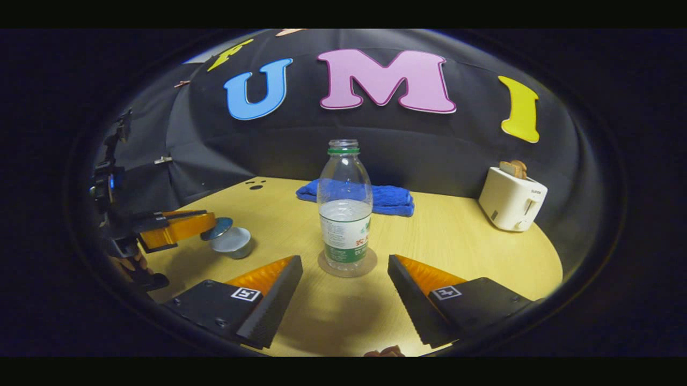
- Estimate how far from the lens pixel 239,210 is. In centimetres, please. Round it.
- 41 centimetres
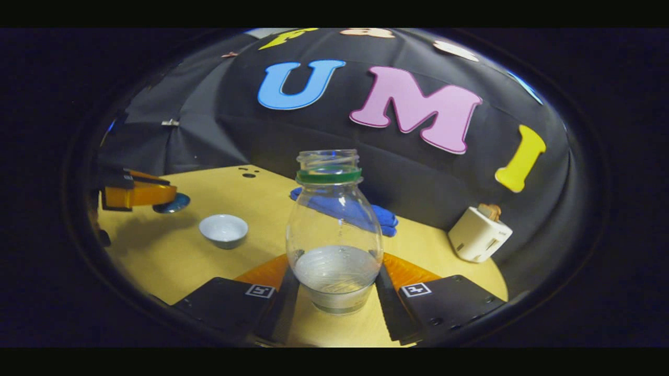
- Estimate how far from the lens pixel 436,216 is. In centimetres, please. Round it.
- 48 centimetres
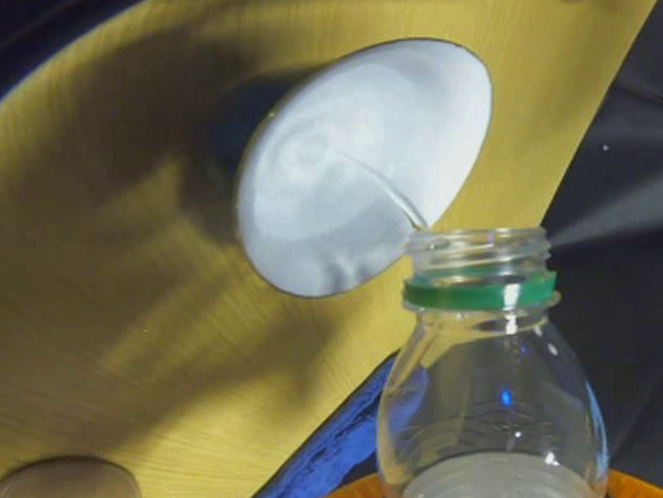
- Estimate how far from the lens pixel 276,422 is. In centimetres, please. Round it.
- 22 centimetres
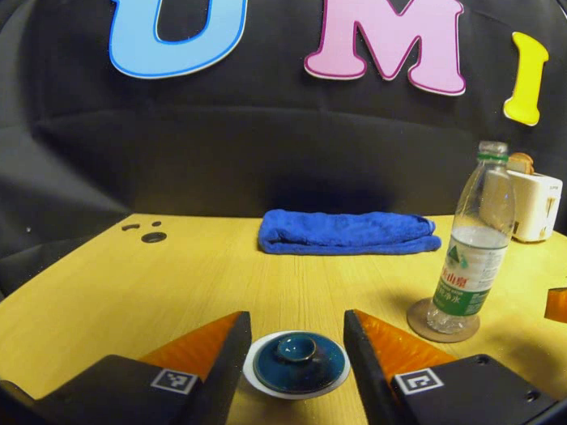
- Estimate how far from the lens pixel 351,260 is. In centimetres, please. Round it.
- 43 centimetres
